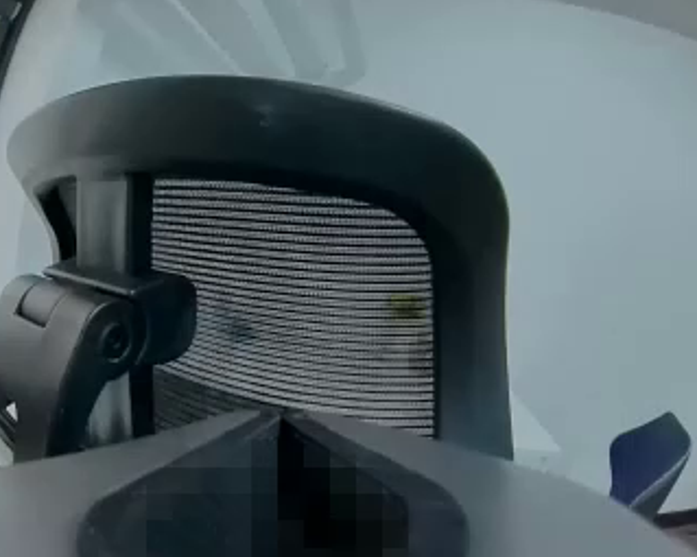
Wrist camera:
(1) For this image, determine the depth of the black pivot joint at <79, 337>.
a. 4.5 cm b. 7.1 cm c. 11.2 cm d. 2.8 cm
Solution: b.
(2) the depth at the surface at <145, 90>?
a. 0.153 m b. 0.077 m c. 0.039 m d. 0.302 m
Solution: b.
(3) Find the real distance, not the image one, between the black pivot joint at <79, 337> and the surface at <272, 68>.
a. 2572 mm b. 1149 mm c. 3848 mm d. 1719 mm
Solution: d.
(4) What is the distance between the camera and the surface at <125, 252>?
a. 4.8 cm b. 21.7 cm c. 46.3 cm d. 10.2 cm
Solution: d.
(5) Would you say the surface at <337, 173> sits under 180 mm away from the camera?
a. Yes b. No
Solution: a.
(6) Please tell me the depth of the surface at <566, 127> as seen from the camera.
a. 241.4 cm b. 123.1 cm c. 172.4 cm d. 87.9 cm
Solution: b.
